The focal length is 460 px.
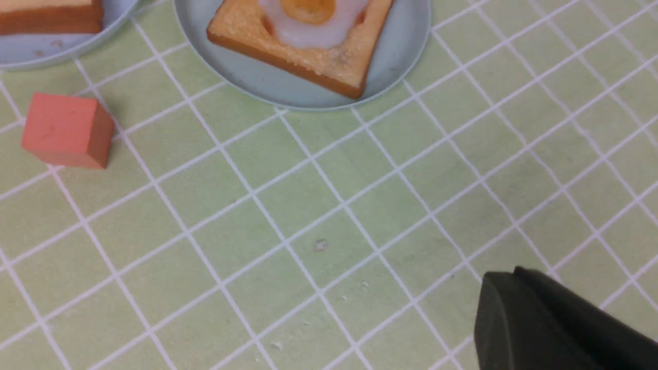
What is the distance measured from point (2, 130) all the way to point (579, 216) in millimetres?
404

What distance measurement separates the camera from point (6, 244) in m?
0.286

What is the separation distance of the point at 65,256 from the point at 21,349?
0.057m

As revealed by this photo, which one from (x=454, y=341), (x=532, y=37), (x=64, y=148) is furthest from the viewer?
(x=532, y=37)

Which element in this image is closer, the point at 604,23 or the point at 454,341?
the point at 454,341

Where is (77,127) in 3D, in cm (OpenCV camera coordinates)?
(-15.1, -3.7, 27.7)

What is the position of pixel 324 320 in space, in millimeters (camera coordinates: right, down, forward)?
(-5, 83, 298)

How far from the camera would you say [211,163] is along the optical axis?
1.042 ft

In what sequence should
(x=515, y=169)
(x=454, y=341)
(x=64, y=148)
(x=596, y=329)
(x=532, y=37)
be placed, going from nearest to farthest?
1. (x=596, y=329)
2. (x=64, y=148)
3. (x=454, y=341)
4. (x=515, y=169)
5. (x=532, y=37)

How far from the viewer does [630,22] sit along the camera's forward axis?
40.5cm

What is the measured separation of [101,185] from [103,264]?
0.170 ft

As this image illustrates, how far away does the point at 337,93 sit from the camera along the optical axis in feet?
1.119

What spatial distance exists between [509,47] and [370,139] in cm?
14.7

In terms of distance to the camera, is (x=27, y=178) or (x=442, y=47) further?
(x=442, y=47)

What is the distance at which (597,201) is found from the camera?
1.142 ft

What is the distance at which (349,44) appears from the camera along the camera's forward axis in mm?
335

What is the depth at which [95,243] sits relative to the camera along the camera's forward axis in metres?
0.293

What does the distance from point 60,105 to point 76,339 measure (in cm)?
14.0

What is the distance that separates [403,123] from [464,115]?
0.049m

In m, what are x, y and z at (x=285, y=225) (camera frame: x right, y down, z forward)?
(-0.031, 0.023, 0.312)

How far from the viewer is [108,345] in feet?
0.913

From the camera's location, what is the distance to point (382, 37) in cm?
36.0

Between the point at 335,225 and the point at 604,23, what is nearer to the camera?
the point at 335,225
